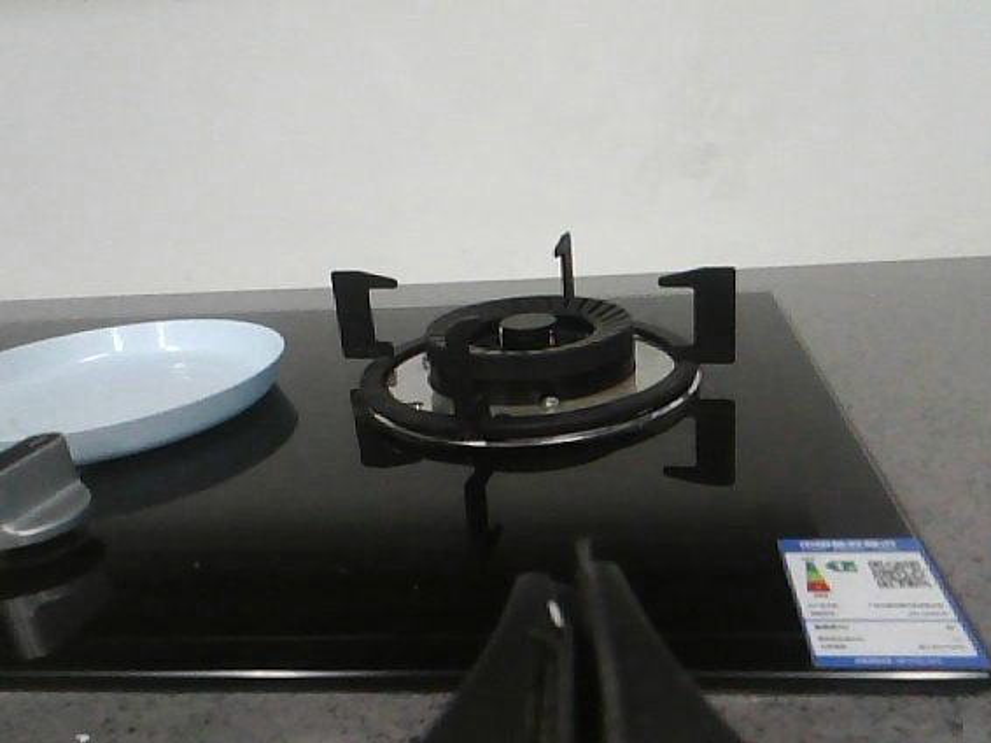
A crop window starts centred on the image; to move it farther from the blue-and-white label seen at (878, 608), should it slide right or left?

left

Suppose the burner seen at (543, 368) leans over sideways onto the blue-and-white label seen at (878, 608). Which side of the burner seen at (543, 368) should be propped, right or left, camera's view?

right

Which half of the photo should I crop off to remove the part of the plate seen at (126, 389), right or left?

left

